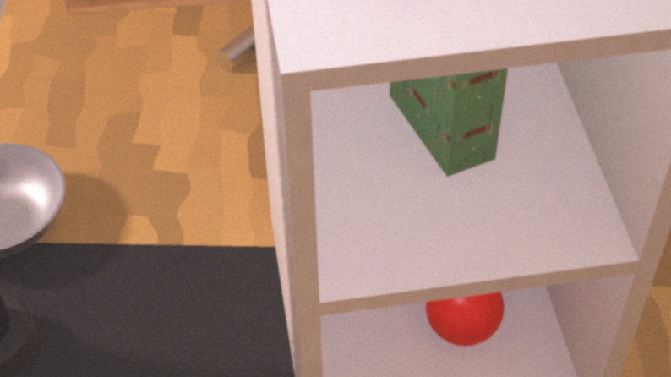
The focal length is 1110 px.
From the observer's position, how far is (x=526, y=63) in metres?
0.627

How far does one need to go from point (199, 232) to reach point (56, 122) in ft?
0.760

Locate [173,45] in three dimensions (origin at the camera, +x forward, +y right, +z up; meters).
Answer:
(1.298, -0.189, 0.167)

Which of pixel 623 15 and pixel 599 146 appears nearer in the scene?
pixel 623 15

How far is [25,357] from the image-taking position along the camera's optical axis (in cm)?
100.3

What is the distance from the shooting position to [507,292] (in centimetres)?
104.0

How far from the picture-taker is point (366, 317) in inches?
40.30

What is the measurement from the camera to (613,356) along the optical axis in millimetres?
884

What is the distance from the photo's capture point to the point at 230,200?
1.140m

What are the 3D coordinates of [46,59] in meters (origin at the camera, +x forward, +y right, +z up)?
(1.285, -0.333, 0.149)

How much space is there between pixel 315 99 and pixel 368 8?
10.51 inches

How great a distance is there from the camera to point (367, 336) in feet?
3.314

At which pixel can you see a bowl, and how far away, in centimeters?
(15, 195), 114.3 centimeters

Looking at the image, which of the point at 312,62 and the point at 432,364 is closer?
the point at 312,62

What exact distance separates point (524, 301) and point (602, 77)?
285 mm

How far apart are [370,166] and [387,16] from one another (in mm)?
233

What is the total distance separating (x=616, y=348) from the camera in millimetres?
876

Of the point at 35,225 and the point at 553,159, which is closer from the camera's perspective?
the point at 553,159
